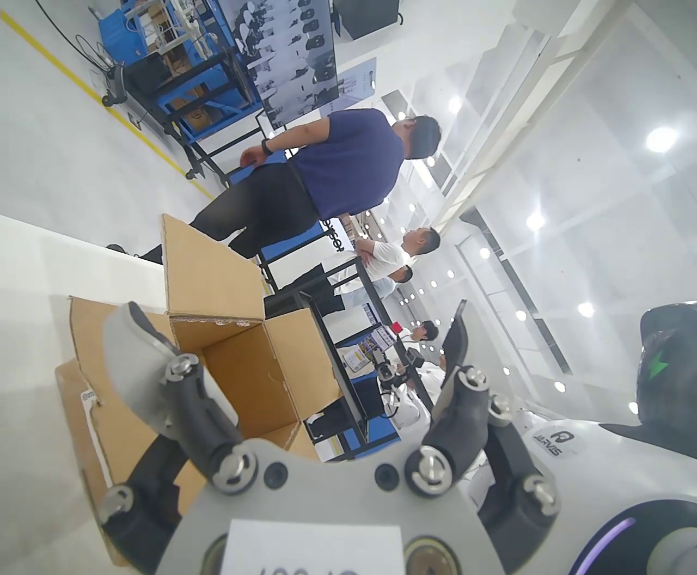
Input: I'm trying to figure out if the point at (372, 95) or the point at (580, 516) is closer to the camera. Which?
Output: point at (580, 516)
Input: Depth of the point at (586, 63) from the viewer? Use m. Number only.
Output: 3.18
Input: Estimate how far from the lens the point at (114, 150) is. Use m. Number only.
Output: 1.52
